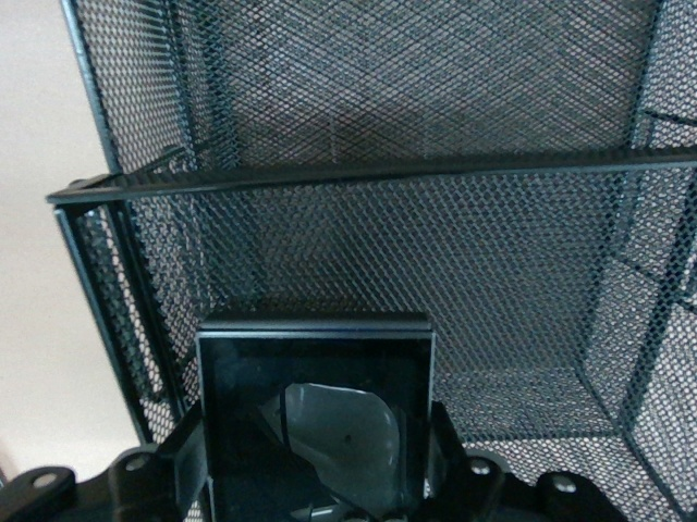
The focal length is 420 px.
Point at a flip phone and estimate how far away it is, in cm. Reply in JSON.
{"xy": [315, 409], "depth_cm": 14.3}
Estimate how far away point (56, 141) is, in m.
0.252
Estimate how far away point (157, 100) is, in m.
0.164
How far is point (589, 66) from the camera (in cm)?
23.5
